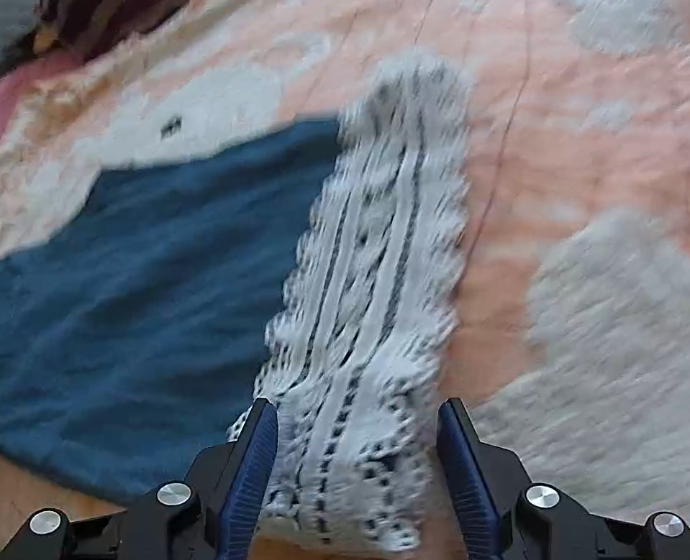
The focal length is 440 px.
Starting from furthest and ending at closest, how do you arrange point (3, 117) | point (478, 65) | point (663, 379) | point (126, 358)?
point (3, 117), point (478, 65), point (126, 358), point (663, 379)

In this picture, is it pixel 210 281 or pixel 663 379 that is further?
pixel 210 281

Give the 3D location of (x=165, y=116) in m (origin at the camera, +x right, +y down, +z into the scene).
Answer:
(-0.181, -0.167, 0.400)

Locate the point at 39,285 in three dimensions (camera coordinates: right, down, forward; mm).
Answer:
(-248, 1, 298)

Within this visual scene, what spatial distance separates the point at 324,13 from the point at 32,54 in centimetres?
83.6

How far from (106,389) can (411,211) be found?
0.529 ft

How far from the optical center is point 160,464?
0.147m

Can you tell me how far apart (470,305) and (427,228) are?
0.099 feet

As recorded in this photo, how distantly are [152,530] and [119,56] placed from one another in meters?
0.783

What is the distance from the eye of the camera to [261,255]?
19.0cm

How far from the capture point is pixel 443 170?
6.43 inches

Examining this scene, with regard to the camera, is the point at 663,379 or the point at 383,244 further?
the point at 383,244

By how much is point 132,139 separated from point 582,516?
480 millimetres

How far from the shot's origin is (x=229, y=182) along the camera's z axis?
0.242 m

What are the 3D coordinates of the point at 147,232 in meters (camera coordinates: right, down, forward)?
(-0.124, -0.031, 0.258)

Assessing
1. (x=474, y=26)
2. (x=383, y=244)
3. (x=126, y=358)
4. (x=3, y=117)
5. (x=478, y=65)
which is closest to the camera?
(x=383, y=244)

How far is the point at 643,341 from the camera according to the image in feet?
0.347

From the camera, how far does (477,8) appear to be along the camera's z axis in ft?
0.898

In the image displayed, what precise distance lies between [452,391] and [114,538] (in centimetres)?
9.8

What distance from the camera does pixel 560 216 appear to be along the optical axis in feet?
0.472

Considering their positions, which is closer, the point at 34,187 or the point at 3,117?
the point at 34,187

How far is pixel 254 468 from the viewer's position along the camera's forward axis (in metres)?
0.093

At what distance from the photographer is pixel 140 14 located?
660 millimetres
